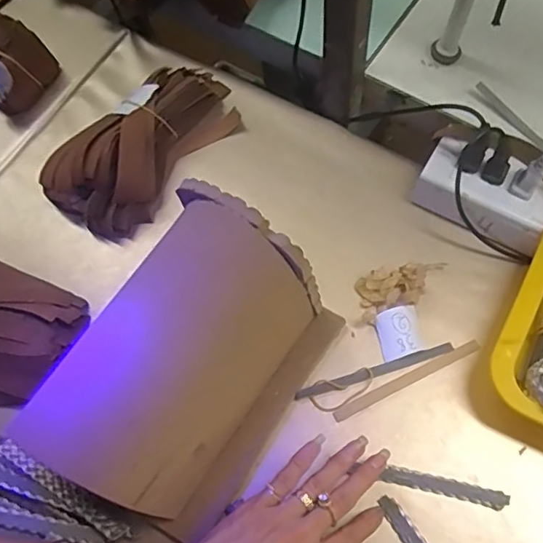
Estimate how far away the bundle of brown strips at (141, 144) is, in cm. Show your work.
Edges: (211, 75), (69, 219)
Actual size ≈ 18.1 cm
Size in pixels = √((211 − 69)² + (219 − 75)²) = 202 px
Focal length ≈ 530 px
Depth = focal length × actual size / size in pixels = 530 × 18.1 / 202 = 47.5 cm
